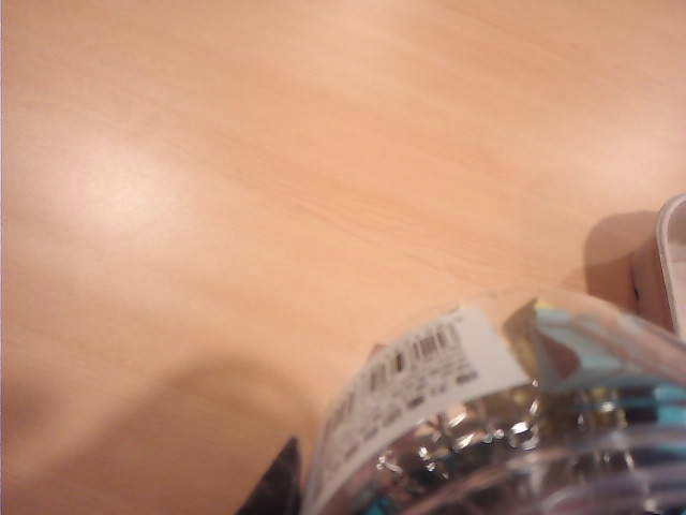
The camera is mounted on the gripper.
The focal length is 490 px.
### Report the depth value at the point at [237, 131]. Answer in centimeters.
Approximately 32.6 centimeters.

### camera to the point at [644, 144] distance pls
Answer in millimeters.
Around 374 millimeters.

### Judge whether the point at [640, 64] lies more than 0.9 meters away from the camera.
no

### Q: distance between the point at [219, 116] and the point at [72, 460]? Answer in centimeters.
About 22.1 centimeters apart.

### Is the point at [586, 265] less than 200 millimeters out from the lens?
no

